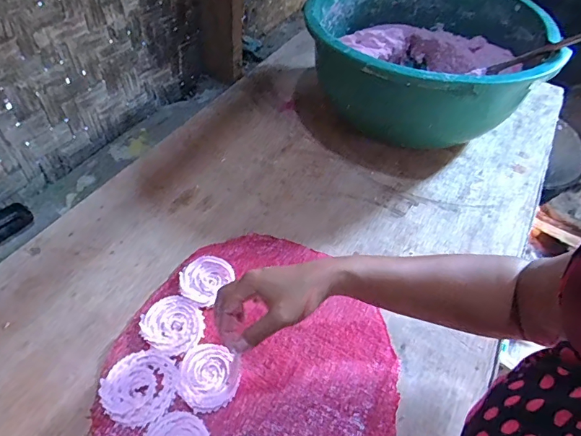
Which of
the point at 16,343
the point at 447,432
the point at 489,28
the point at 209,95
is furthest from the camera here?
the point at 209,95

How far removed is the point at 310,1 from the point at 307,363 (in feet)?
2.109

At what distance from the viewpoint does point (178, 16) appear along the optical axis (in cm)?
91.1

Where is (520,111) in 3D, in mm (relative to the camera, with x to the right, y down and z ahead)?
(489, -227, 882)

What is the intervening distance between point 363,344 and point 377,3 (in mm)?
742

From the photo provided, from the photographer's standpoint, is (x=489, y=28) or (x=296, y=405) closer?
(x=296, y=405)

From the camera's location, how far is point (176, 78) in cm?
99.9

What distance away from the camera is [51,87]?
74.3 centimetres

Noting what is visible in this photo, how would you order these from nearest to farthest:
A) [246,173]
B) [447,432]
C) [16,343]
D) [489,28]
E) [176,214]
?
[447,432] < [16,343] < [176,214] < [246,173] < [489,28]

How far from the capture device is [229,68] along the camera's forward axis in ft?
3.382

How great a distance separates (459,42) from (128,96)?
2.400ft

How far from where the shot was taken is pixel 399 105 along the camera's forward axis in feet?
2.216

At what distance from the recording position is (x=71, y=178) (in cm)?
83.2

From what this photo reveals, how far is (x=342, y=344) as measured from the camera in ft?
1.774

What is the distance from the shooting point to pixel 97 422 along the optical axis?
468 mm

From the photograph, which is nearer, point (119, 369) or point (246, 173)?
point (119, 369)

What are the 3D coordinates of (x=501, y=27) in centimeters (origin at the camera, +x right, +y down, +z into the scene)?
(43.6, -39.4, 84.8)

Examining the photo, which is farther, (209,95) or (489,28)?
(209,95)

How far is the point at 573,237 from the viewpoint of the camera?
1.742 m

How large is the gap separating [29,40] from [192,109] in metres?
0.375

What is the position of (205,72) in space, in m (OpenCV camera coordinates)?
(-0.213, -0.365, 1.029)

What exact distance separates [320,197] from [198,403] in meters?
0.368

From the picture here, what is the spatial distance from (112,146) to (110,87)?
4.93 inches
